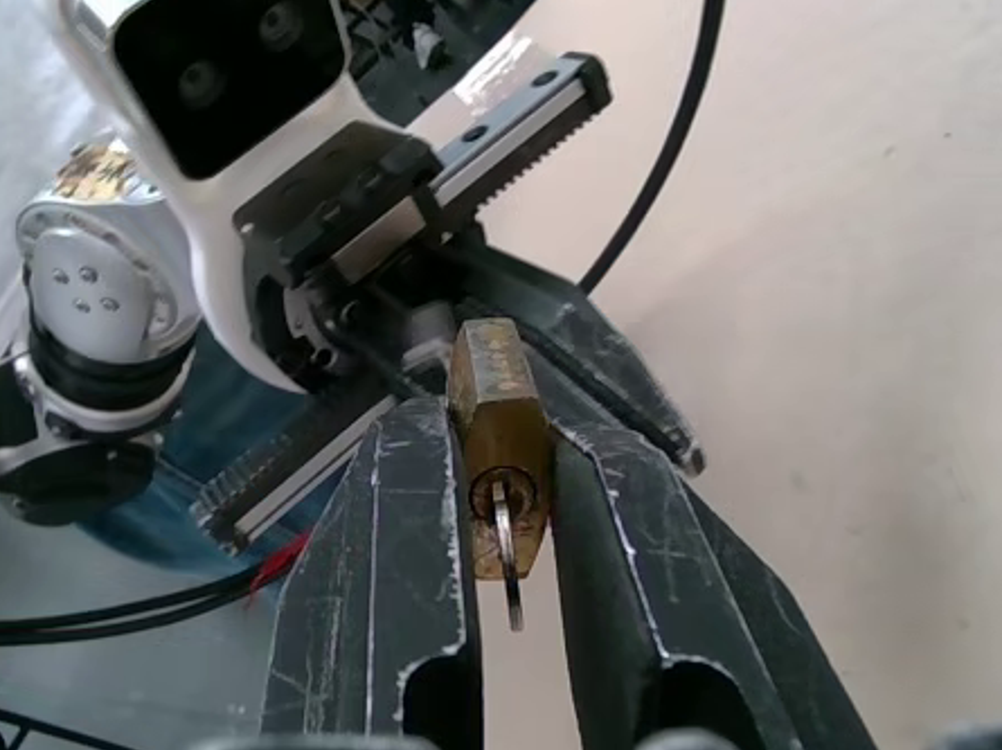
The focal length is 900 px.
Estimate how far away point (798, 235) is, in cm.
28.6
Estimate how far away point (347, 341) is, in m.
0.170
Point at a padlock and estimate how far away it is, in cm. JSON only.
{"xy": [498, 444], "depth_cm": 9.5}
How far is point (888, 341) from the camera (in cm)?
23.7
